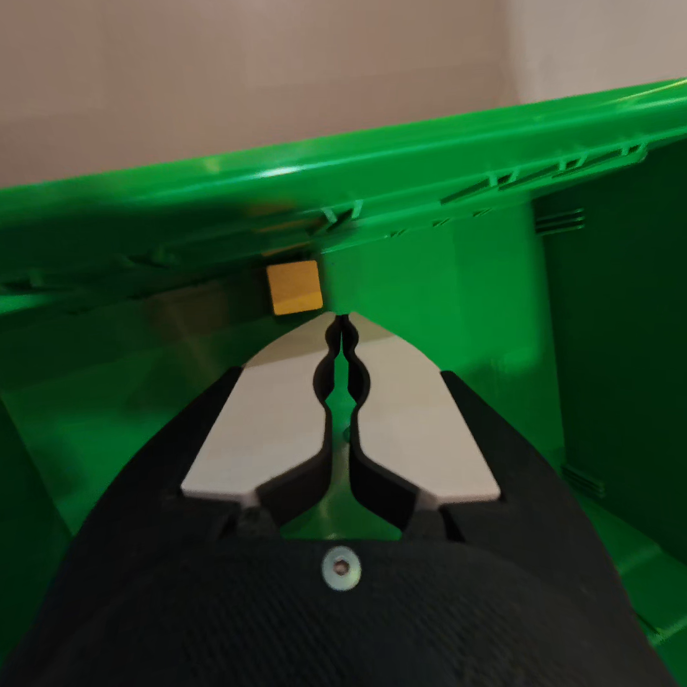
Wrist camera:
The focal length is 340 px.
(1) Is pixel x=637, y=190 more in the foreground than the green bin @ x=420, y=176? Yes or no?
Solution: No.
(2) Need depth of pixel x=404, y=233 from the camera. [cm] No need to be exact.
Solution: 16 centimeters.
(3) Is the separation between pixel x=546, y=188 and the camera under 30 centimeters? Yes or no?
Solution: Yes.
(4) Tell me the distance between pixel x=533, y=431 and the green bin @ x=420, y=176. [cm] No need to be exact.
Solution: 19 centimeters.
